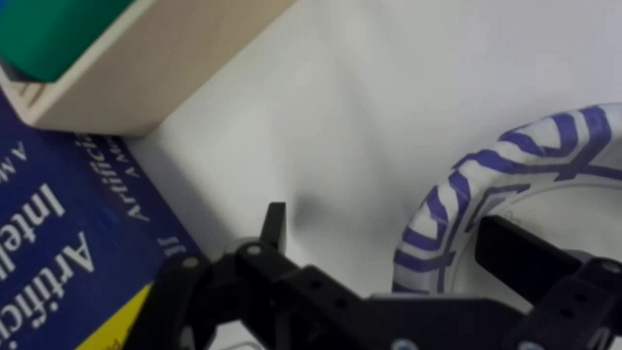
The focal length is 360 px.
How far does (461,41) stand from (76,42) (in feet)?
0.480

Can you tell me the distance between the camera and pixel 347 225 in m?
0.166

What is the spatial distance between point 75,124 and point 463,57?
162 mm

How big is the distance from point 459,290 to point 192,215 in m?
0.133

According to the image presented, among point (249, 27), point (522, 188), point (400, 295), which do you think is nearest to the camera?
point (400, 295)

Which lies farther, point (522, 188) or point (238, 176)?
point (238, 176)

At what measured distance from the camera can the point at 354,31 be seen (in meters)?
0.162

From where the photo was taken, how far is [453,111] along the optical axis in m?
0.154

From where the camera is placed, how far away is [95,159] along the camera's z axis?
0.526 ft

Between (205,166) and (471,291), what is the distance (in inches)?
5.44

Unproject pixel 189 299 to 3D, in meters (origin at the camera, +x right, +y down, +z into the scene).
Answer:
(-0.032, 0.032, 0.092)

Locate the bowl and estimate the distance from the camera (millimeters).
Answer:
(433, 237), 122 millimeters

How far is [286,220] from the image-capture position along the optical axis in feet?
0.523

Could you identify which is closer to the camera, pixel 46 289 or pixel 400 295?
pixel 400 295

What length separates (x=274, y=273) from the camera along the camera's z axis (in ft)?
0.328

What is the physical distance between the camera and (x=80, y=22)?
11.5 cm

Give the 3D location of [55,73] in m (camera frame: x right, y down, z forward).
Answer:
(-0.088, -0.035, 0.122)

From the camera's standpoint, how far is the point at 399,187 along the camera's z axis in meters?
0.160
